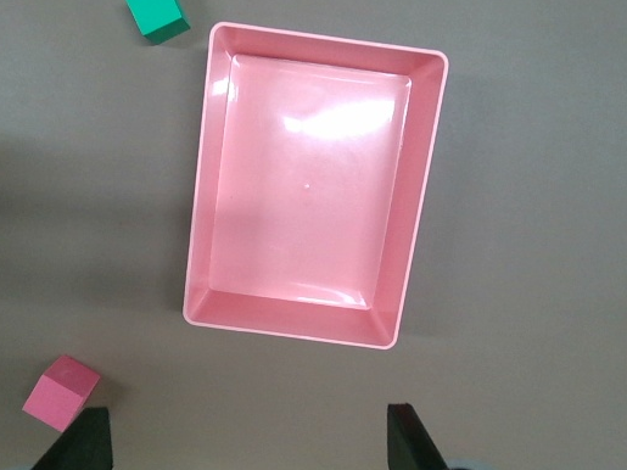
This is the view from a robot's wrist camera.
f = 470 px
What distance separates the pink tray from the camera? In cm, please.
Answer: about 58.0 cm
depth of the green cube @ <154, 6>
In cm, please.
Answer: about 51.1 cm
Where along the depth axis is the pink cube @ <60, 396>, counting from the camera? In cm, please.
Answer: about 59.7 cm
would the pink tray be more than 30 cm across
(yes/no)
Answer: no
